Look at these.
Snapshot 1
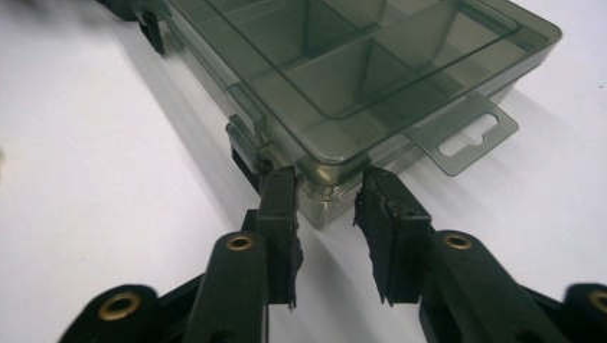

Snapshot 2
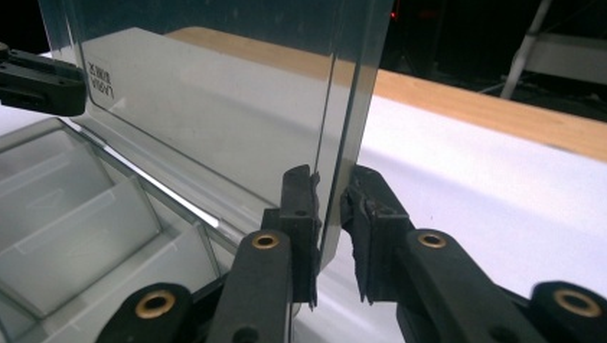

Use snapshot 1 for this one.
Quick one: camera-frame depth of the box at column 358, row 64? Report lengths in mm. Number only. 128
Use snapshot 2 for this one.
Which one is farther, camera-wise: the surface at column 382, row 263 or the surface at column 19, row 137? surface at column 19, row 137
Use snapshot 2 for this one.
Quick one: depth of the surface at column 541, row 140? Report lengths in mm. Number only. 258
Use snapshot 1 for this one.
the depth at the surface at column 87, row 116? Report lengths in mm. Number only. 163
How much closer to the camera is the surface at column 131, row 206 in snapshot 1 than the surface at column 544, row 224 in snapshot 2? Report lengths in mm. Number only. 33
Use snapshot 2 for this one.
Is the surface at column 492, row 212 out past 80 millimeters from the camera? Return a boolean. True
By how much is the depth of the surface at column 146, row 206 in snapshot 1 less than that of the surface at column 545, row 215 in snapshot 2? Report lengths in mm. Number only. 37
